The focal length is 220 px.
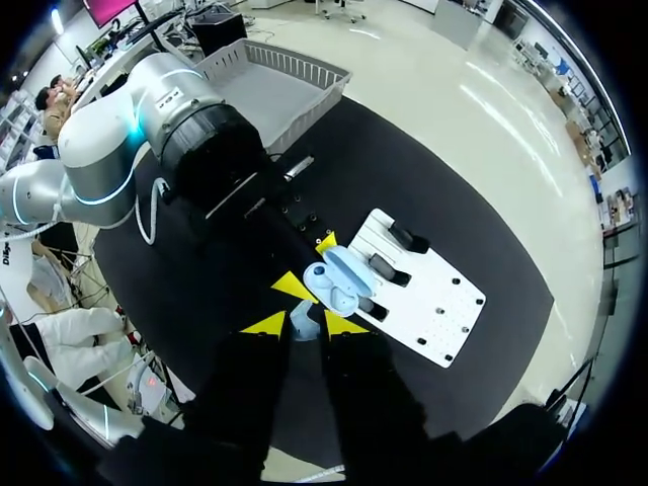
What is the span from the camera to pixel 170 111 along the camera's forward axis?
0.129 meters

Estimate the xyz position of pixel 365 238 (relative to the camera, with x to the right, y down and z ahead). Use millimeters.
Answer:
(82, 3, 325)

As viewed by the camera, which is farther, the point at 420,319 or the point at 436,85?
the point at 436,85

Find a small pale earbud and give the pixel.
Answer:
[302, 321]

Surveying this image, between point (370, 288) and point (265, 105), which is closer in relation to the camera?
point (370, 288)

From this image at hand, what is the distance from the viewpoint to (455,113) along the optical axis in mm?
409

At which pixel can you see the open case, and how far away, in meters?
[340, 278], 0.156 meters

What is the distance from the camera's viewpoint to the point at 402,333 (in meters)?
0.297

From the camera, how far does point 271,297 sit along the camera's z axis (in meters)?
0.316

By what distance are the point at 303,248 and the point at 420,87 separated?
1.931 feet

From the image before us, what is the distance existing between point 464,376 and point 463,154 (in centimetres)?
48.7

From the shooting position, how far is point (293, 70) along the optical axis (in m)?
0.384

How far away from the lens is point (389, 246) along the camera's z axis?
323 millimetres

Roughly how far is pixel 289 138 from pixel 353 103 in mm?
179

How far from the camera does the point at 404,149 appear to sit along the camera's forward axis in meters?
0.362

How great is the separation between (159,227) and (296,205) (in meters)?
0.325

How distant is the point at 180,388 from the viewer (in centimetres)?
67.6

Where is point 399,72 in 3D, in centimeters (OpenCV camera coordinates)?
(25.1, -47.1, 44.1)

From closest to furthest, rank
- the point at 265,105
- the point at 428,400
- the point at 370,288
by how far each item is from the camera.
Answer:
the point at 370,288 < the point at 428,400 < the point at 265,105
